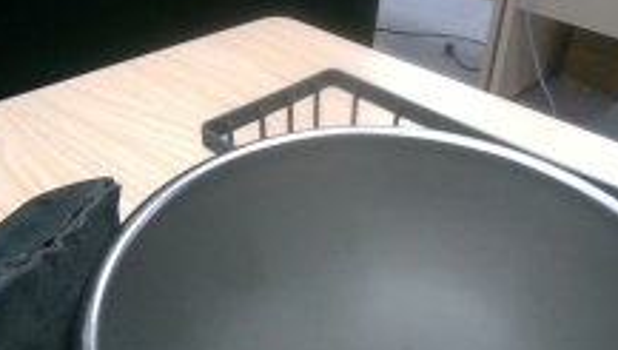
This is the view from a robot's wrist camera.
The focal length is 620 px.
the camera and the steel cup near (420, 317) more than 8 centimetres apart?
yep
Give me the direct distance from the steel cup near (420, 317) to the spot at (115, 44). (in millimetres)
1131 millimetres
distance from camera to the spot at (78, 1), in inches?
41.3 inches
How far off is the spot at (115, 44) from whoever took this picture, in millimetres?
1151 millimetres
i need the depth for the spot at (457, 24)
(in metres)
2.428 metres
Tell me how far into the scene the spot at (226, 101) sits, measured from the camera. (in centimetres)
51.2 centimetres
